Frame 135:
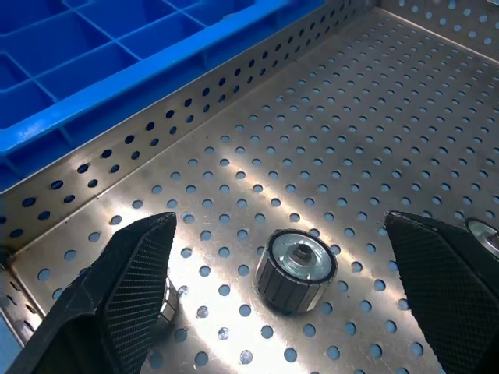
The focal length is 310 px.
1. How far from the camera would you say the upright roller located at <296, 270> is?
Estimated at 15.5 centimeters.
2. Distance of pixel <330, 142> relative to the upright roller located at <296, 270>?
They're about 13.1 centimeters apart.
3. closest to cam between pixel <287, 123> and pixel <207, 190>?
Going with pixel <207, 190>.
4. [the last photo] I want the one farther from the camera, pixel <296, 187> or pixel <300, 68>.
Probably pixel <300, 68>.
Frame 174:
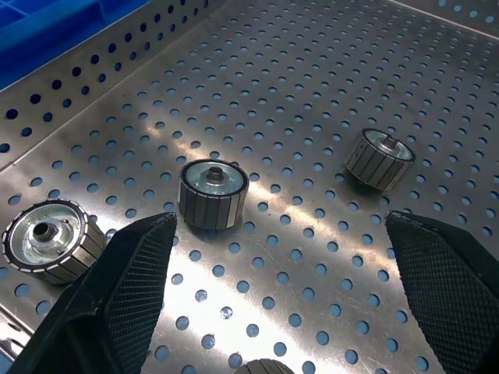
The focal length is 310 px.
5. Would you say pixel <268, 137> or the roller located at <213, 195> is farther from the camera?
Pixel <268, 137>.
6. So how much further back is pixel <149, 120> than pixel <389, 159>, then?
Pixel <149, 120> sits 4.3 centimeters further back.
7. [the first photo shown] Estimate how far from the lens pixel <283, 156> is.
I'd estimate 23.9 centimeters.
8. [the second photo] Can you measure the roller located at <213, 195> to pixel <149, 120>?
I get 10.4 centimeters.
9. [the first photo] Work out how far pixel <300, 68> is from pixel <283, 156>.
Around 11.2 centimeters.
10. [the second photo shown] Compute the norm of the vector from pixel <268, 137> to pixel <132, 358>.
Somewhere around 18.4 centimeters.
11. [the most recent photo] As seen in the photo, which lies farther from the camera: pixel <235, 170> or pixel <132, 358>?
I think pixel <235, 170>.
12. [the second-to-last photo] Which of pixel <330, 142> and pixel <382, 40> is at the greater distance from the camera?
Pixel <382, 40> is deeper.
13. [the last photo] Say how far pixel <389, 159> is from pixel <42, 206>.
19.6 centimeters or so.
